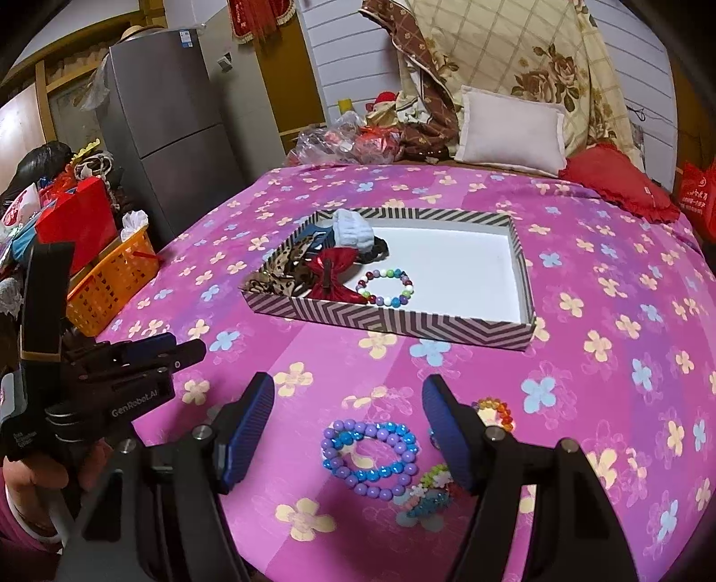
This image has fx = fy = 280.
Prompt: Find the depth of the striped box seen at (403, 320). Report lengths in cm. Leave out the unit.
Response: 25.3

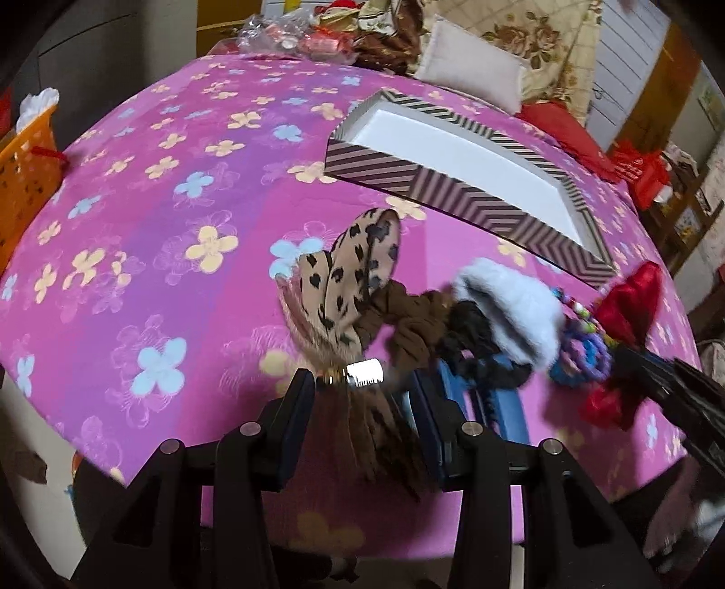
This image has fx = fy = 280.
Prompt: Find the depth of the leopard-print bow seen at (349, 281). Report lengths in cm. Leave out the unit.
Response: 12.4

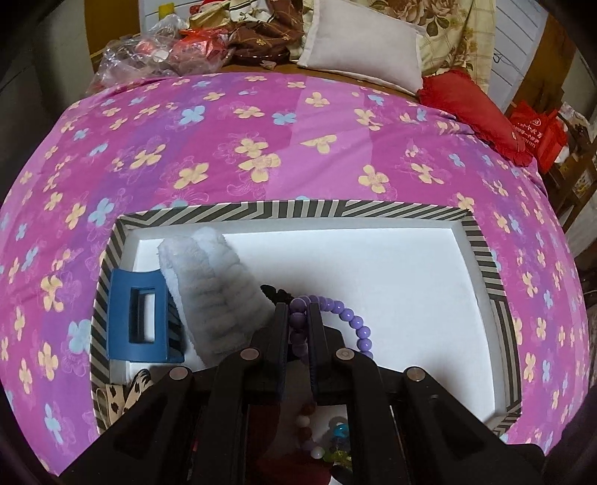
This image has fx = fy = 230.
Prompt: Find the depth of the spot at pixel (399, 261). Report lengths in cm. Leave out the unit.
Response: 18.9

